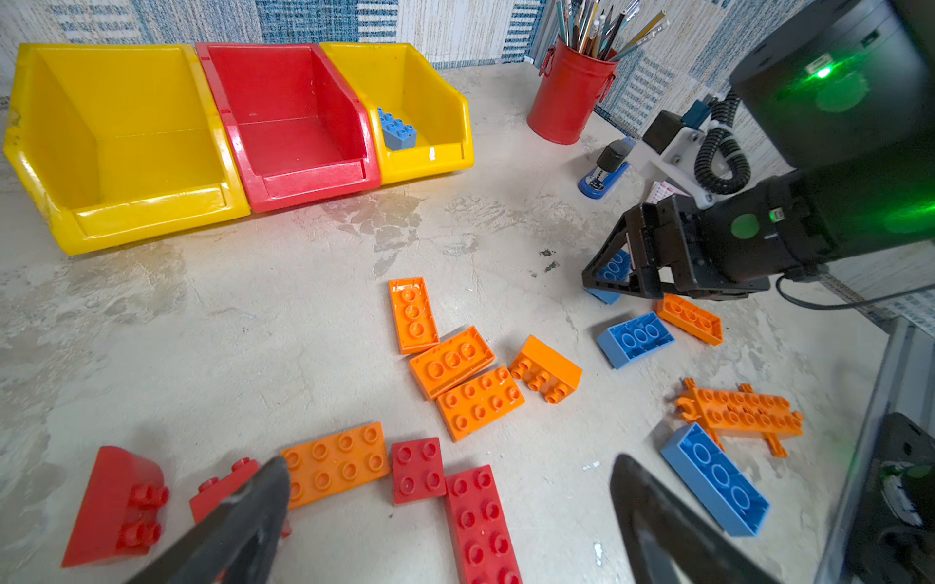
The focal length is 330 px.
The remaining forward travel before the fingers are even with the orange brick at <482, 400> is 12cm.
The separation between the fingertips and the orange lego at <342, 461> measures 14cm.
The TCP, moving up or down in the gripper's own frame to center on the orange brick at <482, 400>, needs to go 10cm down.
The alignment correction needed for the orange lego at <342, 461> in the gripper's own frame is 7cm left and 10cm down.
